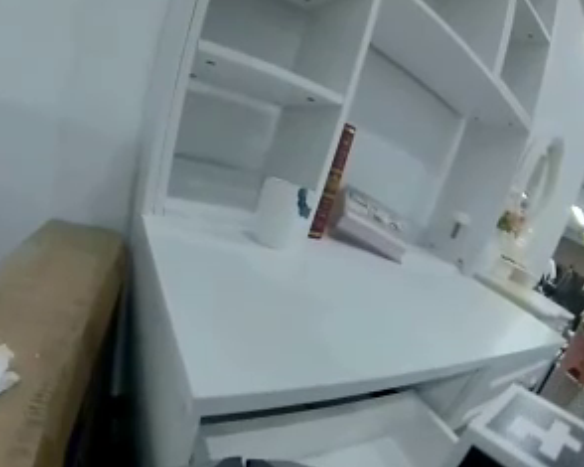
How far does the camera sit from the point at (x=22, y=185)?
Approx. 0.496 metres
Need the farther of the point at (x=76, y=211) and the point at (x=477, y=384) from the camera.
The point at (x=76, y=211)
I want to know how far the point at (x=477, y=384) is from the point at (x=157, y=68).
Approx. 0.728 metres
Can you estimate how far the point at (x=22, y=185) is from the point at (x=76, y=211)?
Approx. 0.131 metres
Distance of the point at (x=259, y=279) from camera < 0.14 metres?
No
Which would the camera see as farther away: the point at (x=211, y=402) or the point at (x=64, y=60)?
The point at (x=64, y=60)
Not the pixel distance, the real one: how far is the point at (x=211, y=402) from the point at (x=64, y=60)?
Approx. 0.690 metres
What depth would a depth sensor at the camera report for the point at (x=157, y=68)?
Approx. 0.516 metres
